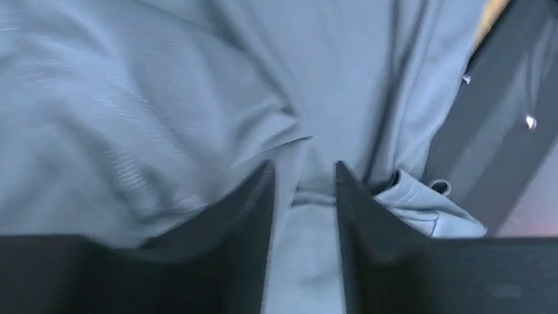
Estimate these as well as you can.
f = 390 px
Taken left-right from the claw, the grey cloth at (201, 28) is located 5.0 centimetres left.
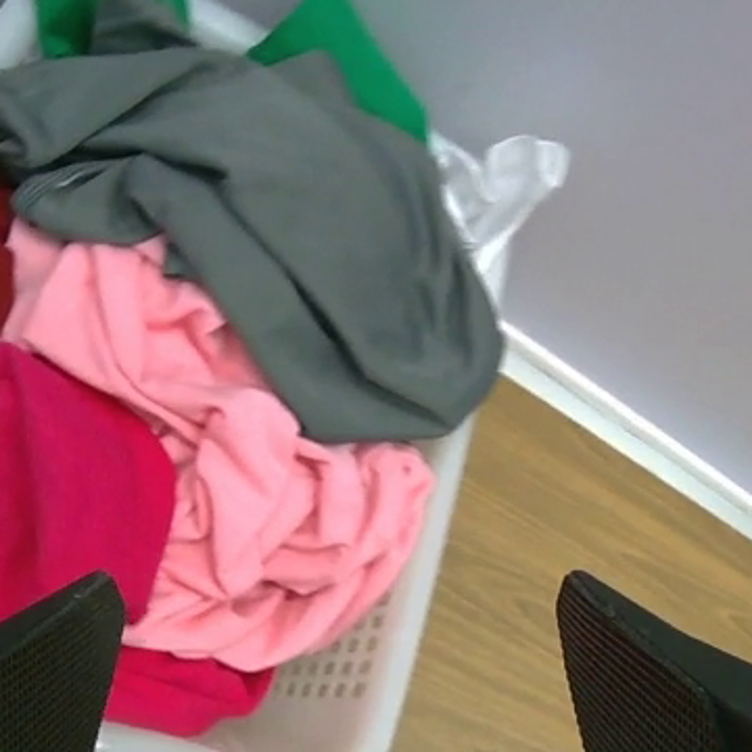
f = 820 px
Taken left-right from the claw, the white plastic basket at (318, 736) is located 1.5 centimetres left.
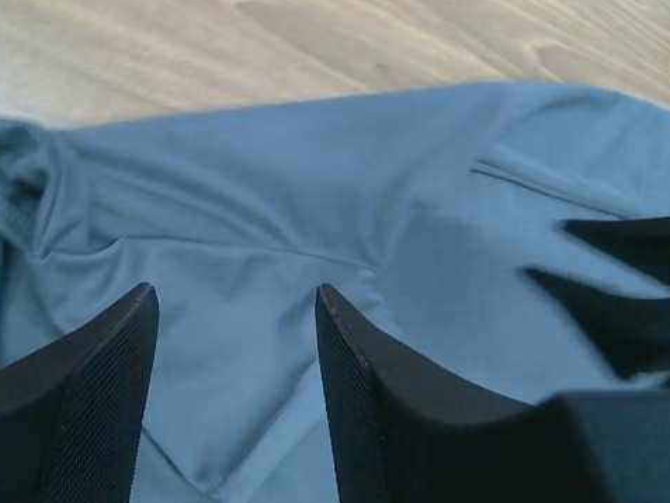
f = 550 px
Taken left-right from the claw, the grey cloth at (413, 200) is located 10.5 centimetres right.
